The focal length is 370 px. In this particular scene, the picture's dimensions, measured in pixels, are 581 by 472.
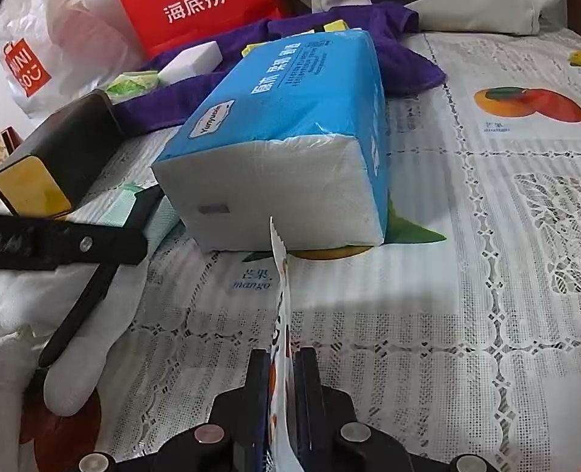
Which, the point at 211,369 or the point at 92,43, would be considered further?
the point at 92,43

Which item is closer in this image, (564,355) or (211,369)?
(564,355)

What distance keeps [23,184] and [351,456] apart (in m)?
0.31

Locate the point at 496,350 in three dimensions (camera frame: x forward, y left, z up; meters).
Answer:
(0.105, -0.068, -0.036)

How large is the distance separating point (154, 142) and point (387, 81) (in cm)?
20.5

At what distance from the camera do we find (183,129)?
157 mm

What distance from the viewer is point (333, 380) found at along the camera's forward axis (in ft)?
0.38

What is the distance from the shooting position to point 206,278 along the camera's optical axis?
0.544 feet

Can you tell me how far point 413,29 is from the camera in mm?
367

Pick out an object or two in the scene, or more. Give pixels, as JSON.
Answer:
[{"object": "thin white snack packet", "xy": [280, 290]}]

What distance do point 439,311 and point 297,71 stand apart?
12.5 cm

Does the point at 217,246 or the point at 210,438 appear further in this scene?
the point at 217,246

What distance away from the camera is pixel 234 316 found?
0.479 feet

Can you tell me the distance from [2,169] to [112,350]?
0.22m

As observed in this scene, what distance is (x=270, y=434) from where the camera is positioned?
0.08 metres

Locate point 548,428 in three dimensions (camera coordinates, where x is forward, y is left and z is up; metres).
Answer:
(0.080, -0.077, -0.055)

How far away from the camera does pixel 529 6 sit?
0.32 m

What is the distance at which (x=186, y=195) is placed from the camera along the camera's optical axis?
0.510 feet
